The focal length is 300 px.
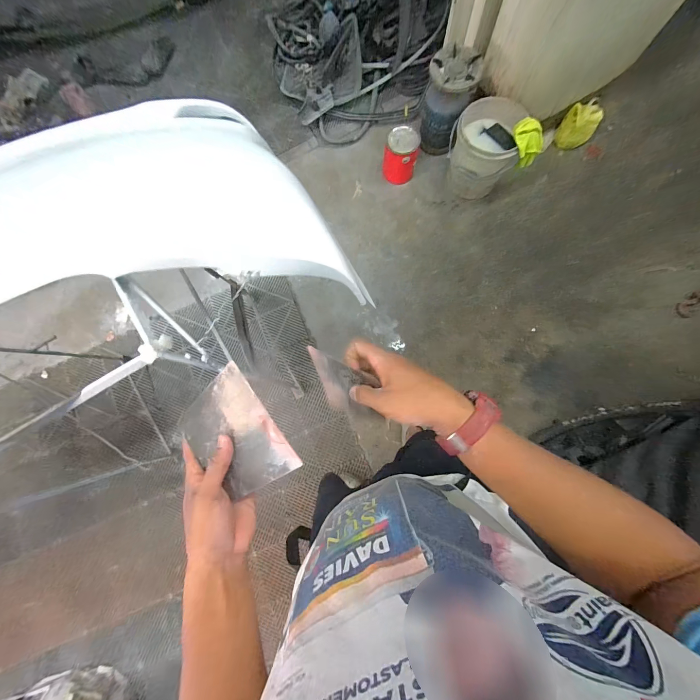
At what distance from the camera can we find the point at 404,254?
147.0cm

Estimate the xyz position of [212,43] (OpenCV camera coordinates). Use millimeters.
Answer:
(-720, -1604, 1585)

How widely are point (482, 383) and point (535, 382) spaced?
0.33 meters

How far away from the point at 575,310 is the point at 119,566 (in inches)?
91.92

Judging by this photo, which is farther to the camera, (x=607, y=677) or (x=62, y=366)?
(x=62, y=366)

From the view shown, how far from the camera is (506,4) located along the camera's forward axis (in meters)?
1.12

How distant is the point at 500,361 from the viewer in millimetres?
1420

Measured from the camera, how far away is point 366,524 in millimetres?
354

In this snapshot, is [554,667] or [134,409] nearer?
[554,667]

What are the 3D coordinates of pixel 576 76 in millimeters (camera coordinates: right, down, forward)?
(870, -1049, 1162)

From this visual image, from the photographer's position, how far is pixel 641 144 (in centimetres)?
144.1

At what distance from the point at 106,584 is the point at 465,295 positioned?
81.82 inches

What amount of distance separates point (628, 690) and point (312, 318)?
57.91 inches

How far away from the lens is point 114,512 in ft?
4.57

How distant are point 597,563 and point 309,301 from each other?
1.39 meters

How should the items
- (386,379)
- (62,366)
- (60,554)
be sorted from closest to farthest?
(386,379) < (60,554) < (62,366)

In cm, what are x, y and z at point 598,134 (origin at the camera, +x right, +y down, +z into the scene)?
(125.4, -109.0, 152.9)

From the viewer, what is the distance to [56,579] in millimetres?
1306

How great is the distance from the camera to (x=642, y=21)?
1076 mm

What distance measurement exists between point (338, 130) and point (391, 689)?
1.91 m

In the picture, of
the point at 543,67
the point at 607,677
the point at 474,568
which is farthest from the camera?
the point at 543,67

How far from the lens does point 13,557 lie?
1.27 meters

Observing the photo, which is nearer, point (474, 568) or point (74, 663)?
point (474, 568)
